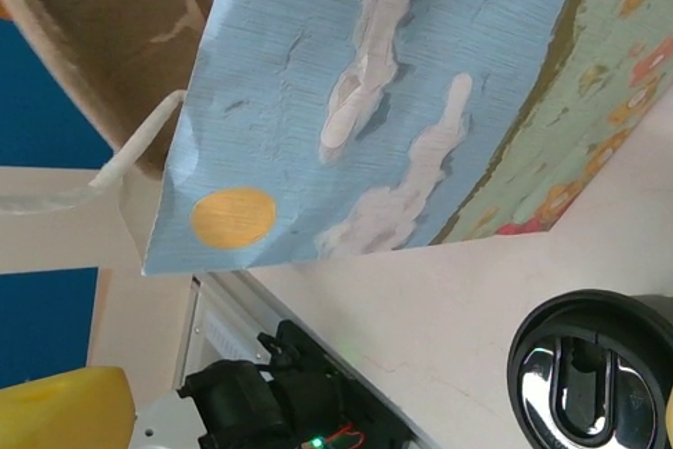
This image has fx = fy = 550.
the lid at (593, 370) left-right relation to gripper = right
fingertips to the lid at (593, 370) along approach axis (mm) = 98
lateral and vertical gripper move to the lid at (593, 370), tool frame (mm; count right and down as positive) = 80, 89
